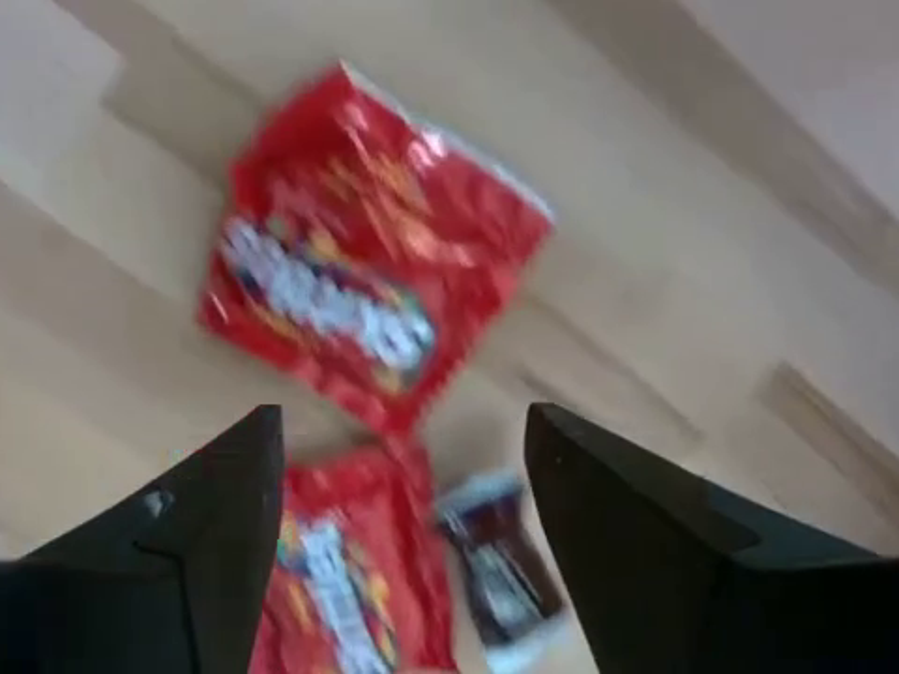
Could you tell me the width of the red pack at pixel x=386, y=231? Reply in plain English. 2.8 inches
